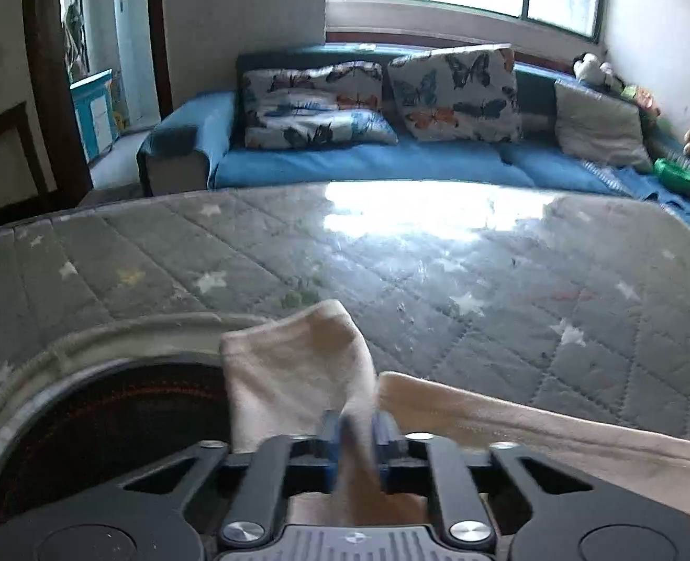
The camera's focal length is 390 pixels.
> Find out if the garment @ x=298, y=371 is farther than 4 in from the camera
Yes.
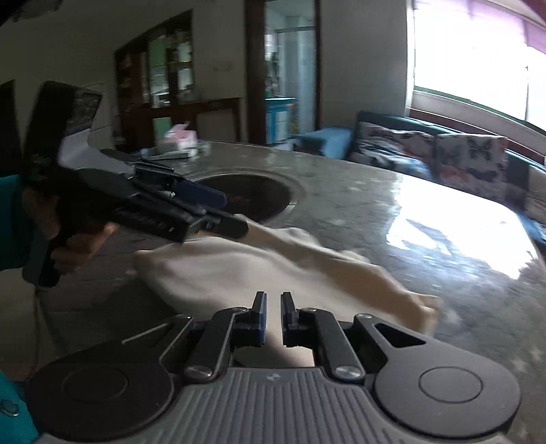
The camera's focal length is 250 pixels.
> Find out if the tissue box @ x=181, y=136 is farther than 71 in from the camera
No.
